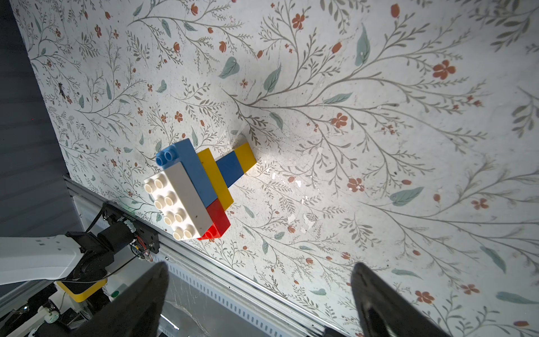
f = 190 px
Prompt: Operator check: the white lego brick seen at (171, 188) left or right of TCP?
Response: That's left.

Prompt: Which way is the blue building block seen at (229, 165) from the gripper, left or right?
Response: I'd say left.

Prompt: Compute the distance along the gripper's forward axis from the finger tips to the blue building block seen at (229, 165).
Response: 13.9 centimeters from the fingertips.

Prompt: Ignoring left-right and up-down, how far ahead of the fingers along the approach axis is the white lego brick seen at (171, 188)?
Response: Approx. 7.1 centimeters.

